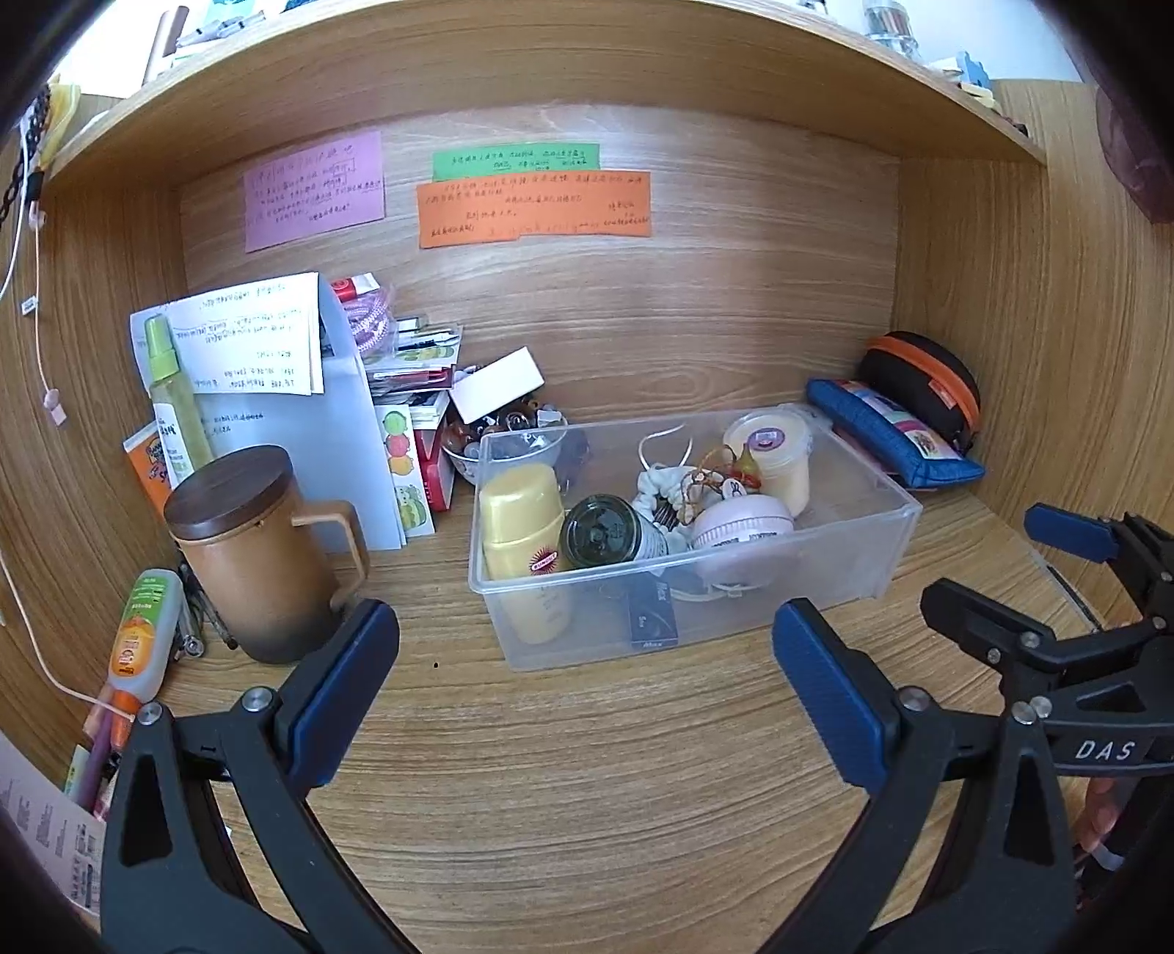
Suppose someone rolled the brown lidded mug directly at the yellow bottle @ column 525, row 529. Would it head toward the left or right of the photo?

right

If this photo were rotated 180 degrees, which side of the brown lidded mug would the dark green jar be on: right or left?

left

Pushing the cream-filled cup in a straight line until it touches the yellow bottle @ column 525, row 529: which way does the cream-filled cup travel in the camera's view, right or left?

left

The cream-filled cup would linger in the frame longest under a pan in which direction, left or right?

right

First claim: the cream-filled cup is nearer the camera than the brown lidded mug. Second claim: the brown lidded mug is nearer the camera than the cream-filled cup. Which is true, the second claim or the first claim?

the second claim

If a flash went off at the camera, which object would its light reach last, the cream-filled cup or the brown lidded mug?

the cream-filled cup

